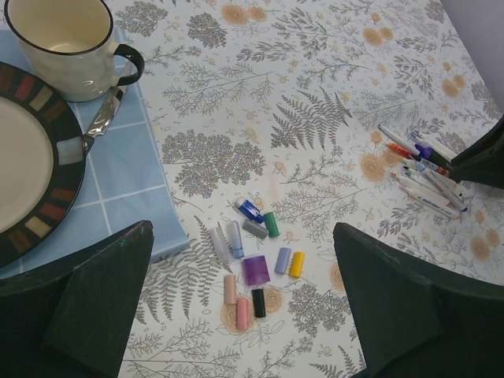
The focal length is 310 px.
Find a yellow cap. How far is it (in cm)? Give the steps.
Position in the image: (296, 267)
Opposite edges: (294, 276), (300, 252)
Size in pixels = √((300 − 294)² + (276 − 252)²) = 25 px
Real size ≈ 3.0 cm
Distance from the camera = focal length × real size / size in pixels = 310 × 3.0 / 25 = 37.2 cm
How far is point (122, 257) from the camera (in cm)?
11.4
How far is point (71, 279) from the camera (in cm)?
8.1
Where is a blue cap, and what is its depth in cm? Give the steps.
Position in the image: (284, 255)
Opposite edges: (279, 273), (286, 248)
Size in pixels = √((286 − 279)² + (273 − 248)²) = 26 px
Real size ≈ 3.1 cm
Distance from the camera = focal length × real size / size in pixels = 310 × 3.1 / 26 = 37.0 cm
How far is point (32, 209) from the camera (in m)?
0.294
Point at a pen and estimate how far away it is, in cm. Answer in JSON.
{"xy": [449, 212], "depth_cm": 47.7}
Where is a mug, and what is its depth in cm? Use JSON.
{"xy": [68, 45], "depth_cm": 34.6}
